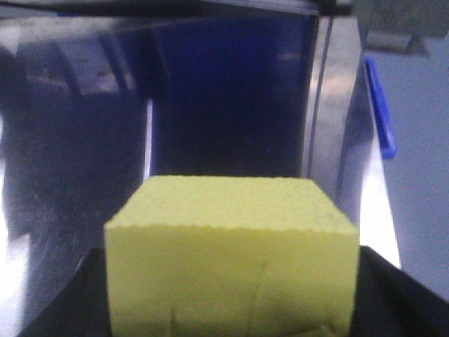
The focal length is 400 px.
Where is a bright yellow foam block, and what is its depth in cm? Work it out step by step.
Position in the image: (225, 265)
Edges: (107, 274), (355, 273)
Apparent size = √((355 − 107)² + (274 − 273)²) = 248 px
Physical size ≈ 4.7 cm
Distance = focal length × physical size / apparent size = 400 × 4.7 / 248 = 7.6 cm
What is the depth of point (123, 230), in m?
0.073
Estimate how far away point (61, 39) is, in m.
0.468
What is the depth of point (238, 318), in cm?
8.0
